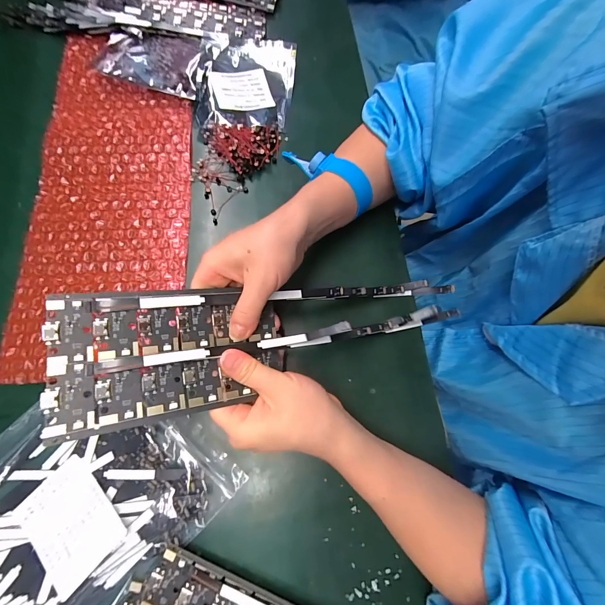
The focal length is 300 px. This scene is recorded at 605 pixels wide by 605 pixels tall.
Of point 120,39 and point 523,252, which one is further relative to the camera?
point 120,39

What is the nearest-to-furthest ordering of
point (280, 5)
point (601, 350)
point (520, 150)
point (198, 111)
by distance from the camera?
point (601, 350)
point (520, 150)
point (198, 111)
point (280, 5)

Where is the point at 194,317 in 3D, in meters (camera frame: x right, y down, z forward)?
(-0.072, 0.010, 0.201)

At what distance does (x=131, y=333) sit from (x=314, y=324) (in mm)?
142

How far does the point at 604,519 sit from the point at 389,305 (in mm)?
178

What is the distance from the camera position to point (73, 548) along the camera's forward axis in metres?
0.199

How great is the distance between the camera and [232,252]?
0.197 meters

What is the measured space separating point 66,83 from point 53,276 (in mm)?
221

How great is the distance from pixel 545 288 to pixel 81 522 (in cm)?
33.6

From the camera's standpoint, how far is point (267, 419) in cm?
18.0

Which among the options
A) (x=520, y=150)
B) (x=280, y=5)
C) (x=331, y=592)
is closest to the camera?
(x=520, y=150)

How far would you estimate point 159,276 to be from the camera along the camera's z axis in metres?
0.267

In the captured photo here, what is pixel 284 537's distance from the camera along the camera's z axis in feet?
0.719

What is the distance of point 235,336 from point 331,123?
10.25 inches

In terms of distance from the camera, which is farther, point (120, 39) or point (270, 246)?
point (120, 39)

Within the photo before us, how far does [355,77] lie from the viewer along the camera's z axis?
34.8cm

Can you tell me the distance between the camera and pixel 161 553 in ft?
0.684

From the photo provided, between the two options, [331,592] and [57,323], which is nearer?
[57,323]

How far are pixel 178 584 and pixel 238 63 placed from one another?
46.2cm

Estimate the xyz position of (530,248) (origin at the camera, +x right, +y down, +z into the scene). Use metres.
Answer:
(0.139, -0.033, 0.184)

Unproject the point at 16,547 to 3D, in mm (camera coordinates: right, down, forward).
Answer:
(-194, 166, 205)

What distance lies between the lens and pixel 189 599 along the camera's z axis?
0.200 meters

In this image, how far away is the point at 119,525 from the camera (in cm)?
20.5
